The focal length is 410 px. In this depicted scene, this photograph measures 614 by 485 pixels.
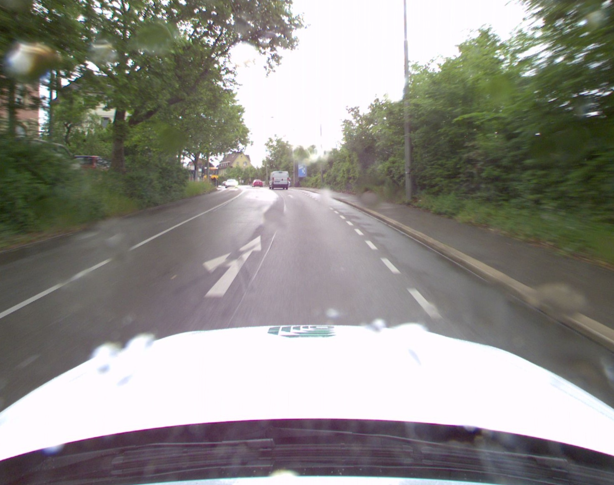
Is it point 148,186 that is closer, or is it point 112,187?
point 112,187

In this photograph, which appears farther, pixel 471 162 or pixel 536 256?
pixel 471 162

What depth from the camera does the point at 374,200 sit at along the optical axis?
21063mm

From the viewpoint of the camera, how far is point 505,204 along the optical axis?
35.0ft

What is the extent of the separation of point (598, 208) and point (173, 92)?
1729 cm

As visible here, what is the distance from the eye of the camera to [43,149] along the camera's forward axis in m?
10.8

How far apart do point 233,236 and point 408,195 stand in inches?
383

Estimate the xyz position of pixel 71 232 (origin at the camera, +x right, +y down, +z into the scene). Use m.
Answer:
(-7.06, -0.34, 12.11)

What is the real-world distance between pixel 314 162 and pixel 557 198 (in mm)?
54891

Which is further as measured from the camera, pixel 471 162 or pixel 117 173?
pixel 117 173

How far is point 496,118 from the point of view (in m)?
10.3

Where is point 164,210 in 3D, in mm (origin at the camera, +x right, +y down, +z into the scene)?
(-6612, -1513, 18753)

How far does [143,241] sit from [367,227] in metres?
5.95

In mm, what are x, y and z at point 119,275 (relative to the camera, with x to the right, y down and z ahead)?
(-2918, 478, 6427)

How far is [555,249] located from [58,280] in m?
8.10

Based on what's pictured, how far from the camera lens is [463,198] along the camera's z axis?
13.4 m

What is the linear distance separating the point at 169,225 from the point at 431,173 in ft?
32.7

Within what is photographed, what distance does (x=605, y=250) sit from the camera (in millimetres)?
6411

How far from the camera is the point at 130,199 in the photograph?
1813cm

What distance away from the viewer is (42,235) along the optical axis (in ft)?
35.6

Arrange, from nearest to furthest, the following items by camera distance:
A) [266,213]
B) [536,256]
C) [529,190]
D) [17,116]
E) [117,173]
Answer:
[536,256] < [529,190] < [17,116] < [266,213] < [117,173]

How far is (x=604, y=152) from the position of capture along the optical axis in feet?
22.3

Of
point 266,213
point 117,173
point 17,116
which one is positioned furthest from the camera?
point 117,173
